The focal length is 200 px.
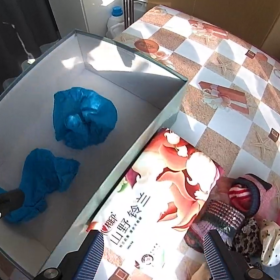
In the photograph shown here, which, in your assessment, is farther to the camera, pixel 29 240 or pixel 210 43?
pixel 210 43

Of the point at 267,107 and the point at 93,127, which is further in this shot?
the point at 267,107

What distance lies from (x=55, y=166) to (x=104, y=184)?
4.25 inches

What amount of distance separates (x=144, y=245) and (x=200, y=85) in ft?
0.949

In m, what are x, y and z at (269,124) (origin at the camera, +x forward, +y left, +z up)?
(0.325, -0.235, 0.039)

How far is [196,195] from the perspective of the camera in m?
0.211

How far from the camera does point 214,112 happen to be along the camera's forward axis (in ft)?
1.089

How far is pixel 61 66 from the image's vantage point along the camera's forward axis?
313 millimetres

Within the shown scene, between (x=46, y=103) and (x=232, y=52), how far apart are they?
39.4cm

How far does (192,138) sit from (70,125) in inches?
7.14

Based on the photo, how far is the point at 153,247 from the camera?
0.189m

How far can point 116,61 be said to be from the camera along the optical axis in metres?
0.302

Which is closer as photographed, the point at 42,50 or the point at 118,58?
the point at 118,58

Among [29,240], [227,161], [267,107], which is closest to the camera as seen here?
[29,240]

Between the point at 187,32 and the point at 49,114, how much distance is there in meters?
0.341

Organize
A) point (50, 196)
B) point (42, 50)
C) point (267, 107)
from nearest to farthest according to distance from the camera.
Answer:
point (50, 196) < point (267, 107) < point (42, 50)

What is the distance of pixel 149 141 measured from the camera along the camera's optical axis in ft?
0.794

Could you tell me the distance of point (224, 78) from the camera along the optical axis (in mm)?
367

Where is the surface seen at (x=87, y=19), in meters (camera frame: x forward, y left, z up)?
(0.888, 0.270, 0.621)

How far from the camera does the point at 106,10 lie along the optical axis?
37.95 inches

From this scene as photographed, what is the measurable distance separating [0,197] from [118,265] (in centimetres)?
18.3

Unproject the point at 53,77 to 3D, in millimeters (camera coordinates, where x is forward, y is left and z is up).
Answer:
(313, 143, 110)

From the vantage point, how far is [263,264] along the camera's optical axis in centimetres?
17.6
